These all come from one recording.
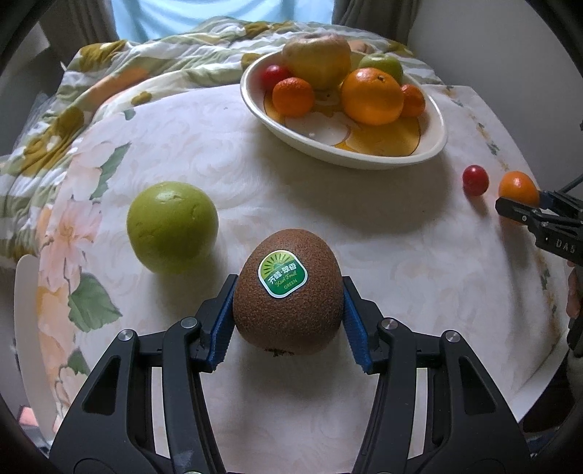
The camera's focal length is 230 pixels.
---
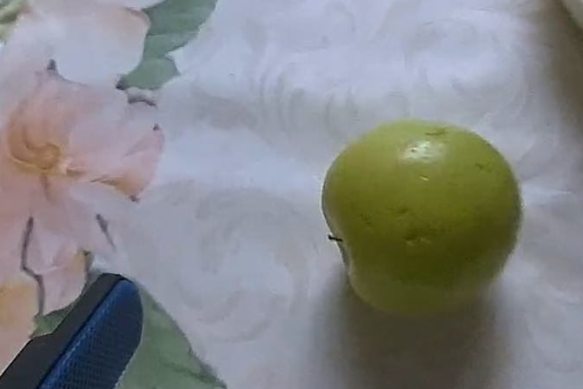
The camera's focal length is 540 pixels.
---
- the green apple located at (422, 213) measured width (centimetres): 5
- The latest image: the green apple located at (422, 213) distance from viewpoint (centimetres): 12
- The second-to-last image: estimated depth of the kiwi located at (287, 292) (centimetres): 8
